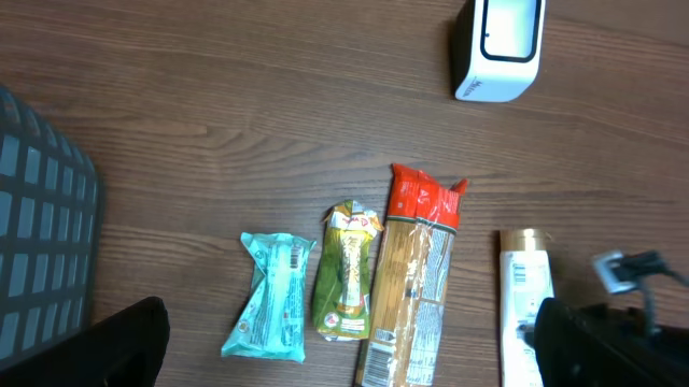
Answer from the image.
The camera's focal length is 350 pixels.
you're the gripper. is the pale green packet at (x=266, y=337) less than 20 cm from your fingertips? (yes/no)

No

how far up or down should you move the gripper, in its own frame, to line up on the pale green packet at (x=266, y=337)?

Go 20.1 cm down.

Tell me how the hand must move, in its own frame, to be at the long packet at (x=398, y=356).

It's 5.3 cm to the right, 22.7 cm down and 17.2 cm forward in the gripper's frame.

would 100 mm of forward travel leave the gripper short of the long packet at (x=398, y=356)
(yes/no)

Yes

